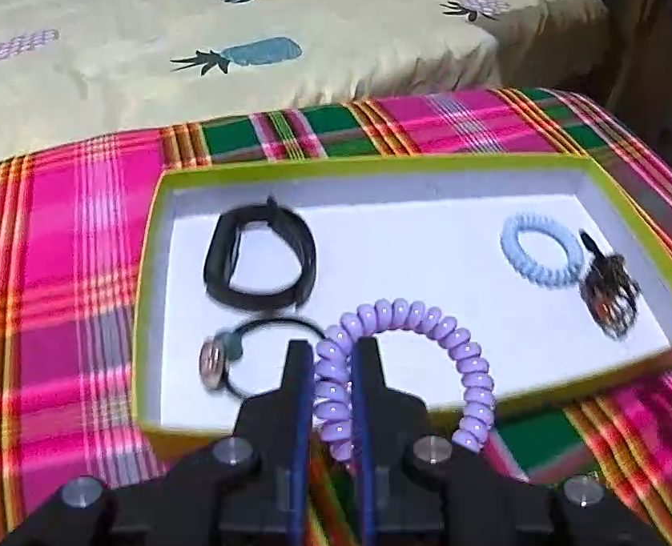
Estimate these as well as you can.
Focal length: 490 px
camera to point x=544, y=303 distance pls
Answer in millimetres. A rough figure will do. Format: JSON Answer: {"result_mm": 252}
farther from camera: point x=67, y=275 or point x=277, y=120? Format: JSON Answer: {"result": "point x=277, y=120"}
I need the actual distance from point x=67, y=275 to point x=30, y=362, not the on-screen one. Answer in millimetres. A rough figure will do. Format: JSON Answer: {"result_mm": 56}
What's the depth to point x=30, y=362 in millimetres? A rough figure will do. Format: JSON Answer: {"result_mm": 203}
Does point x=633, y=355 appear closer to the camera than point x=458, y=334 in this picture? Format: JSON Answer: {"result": false}
